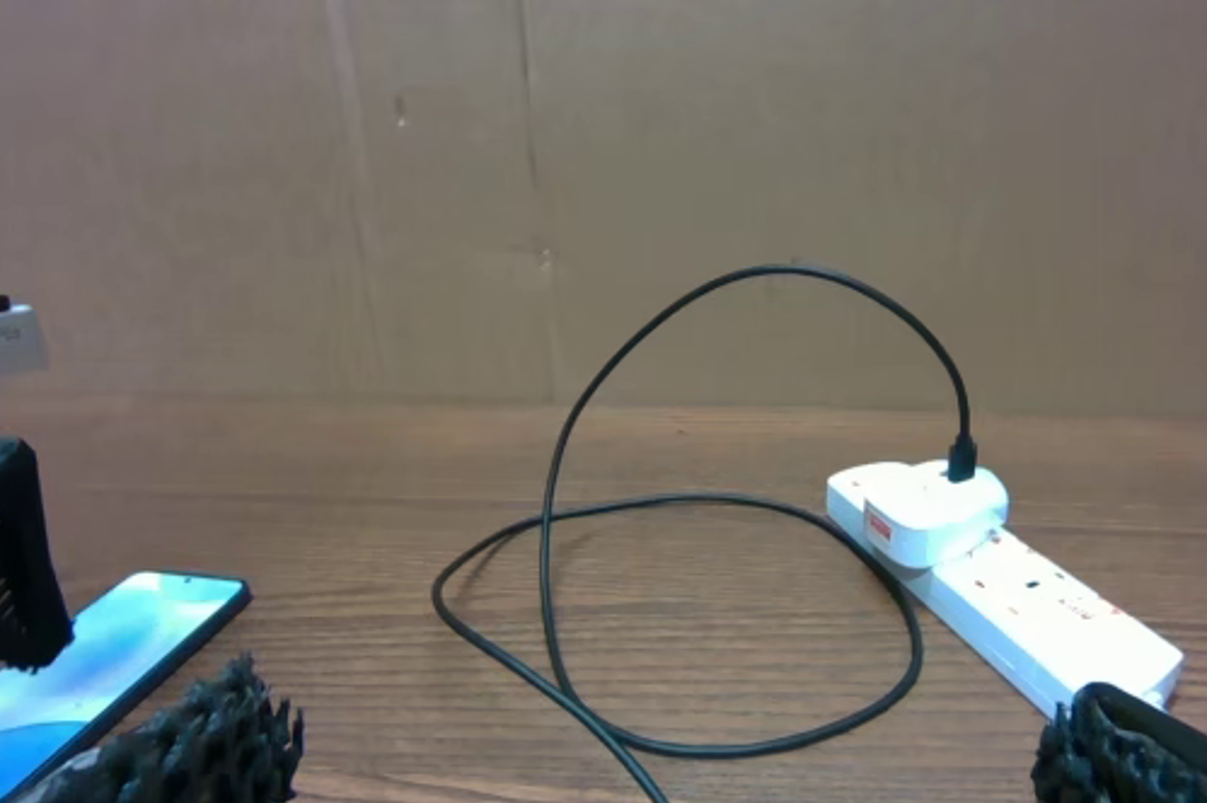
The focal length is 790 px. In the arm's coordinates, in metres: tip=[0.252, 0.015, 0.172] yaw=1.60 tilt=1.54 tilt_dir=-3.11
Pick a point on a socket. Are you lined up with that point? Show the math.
Socket: at (1034, 601)
Going straight down, the gripper lands: below the image
Offset right in the image ≈ 0.154 m
Offset up in the image ≈ 0.218 m
Image right, in the arm's axes = (cos(yaw), sin(yaw)) = (cos(1.60), sin(1.60)) = (-0.029, 1.000)
Image up, in the arm's axes = (-sin(yaw), cos(yaw)) = (-1.000, -0.029)
Move = offset right × image right + offset up × image up = 0.154 × (-0.029, 1.000) + 0.218 × (-1.000, -0.029) = (-0.222, 0.148) m
New position = tip + move = (0.252, 0.015) + (-0.222, 0.148) = (0.030, 0.163) m
Distance to move = √((-0.222)² + 0.148²) = 0.267 m
Lined up (within 0.02 m)? 0.267 ≥ 0.02, so no
